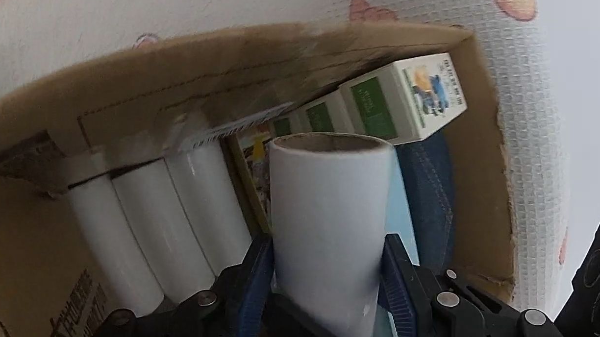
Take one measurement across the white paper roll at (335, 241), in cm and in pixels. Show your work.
Actual span: about 4.0 cm
Opposite edges: (270, 231), (382, 248)
Span in the image = sqrt((382 - 270)^2 + (248 - 231)^2) = 113 px
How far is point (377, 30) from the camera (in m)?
0.114
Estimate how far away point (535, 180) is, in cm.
22.0
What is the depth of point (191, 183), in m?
0.190
